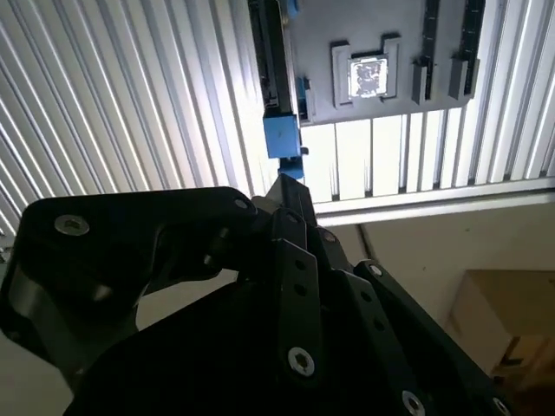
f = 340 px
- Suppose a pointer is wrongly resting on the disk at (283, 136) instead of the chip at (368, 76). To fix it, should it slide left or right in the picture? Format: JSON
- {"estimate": "right"}
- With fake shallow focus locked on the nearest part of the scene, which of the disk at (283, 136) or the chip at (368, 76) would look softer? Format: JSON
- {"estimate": "the chip"}
